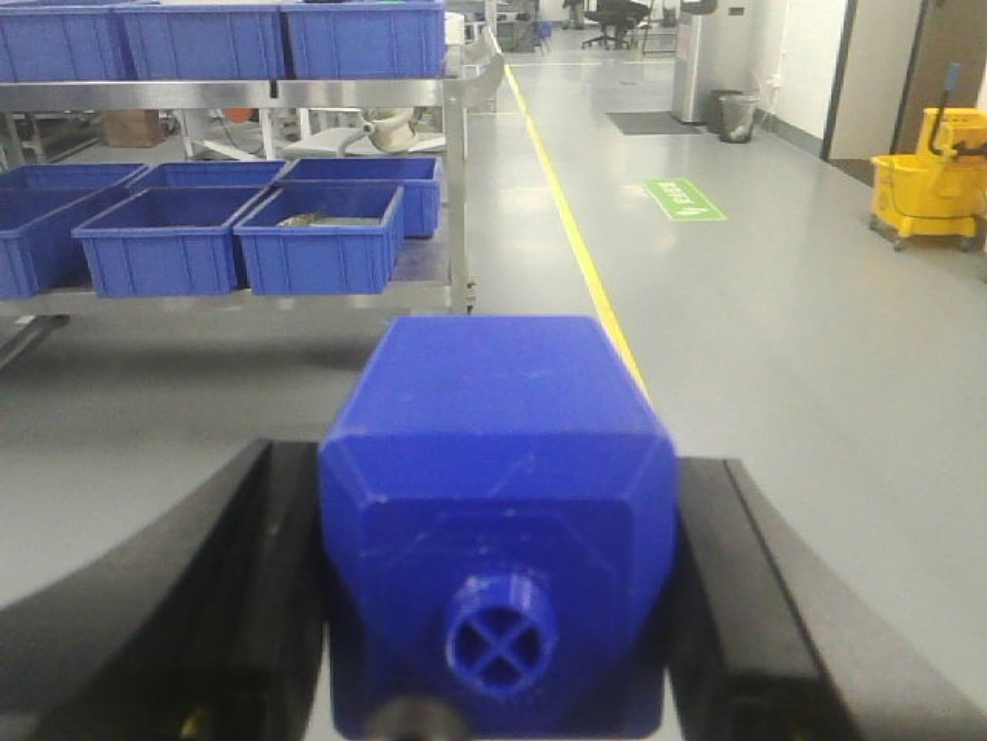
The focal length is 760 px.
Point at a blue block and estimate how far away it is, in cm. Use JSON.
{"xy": [495, 385], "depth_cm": 10.1}
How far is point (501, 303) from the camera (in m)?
2.880
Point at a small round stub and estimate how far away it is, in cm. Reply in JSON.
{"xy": [498, 644], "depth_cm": 8.4}
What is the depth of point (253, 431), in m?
1.968
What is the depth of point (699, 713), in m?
0.081
